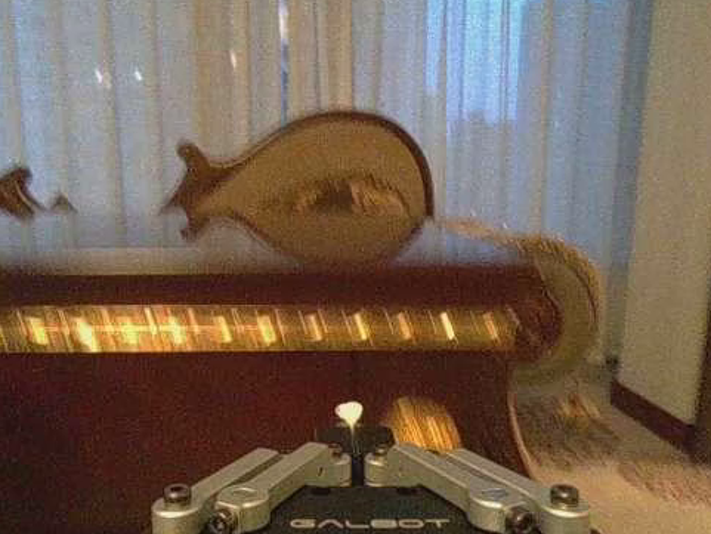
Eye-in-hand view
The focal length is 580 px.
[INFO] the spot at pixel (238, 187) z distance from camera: 190 centimetres
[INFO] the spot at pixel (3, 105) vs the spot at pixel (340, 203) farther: the spot at pixel (3, 105)
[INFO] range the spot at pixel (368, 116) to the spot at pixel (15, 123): 158 centimetres
